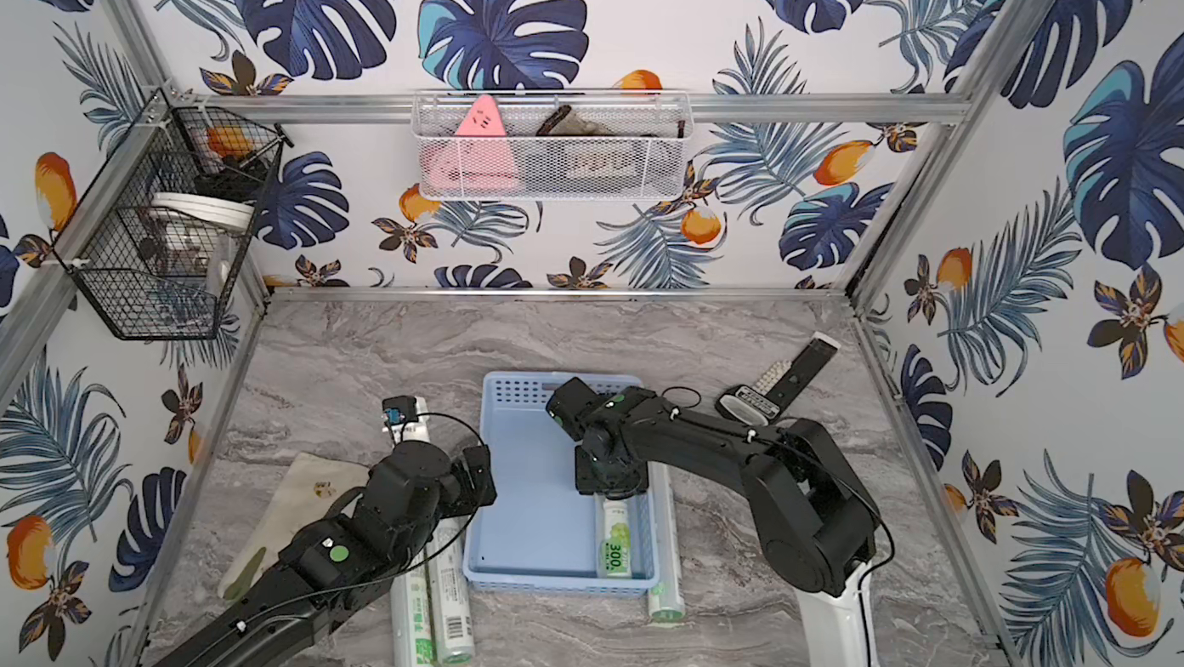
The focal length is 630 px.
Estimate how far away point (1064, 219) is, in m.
0.80
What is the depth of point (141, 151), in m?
0.85
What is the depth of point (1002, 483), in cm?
90.8
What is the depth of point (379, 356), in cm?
114.6
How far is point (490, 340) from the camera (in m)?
1.16
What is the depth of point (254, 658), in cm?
48.0
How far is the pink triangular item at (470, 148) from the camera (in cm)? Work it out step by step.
Endpoints: (470, 105), (470, 190)
Physical size ~ 11.7 cm
Apparent size = 190 - 105 = 85 px
Depth = focal length * physical size / apparent size = 630 * 11.7 / 85 = 86.7 cm
